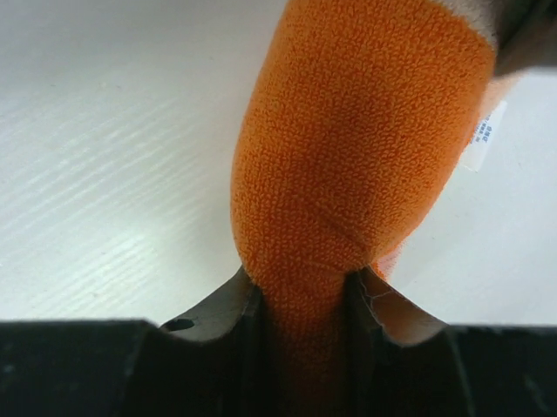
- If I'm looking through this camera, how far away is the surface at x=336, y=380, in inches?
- 3.9 in.
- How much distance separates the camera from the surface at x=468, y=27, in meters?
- 0.085 m.
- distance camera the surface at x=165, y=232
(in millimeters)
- 166 mm.
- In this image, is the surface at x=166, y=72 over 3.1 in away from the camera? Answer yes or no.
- Yes.
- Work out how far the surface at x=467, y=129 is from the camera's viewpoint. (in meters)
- 0.096 m.
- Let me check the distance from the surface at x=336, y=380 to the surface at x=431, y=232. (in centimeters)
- 12.1 cm.
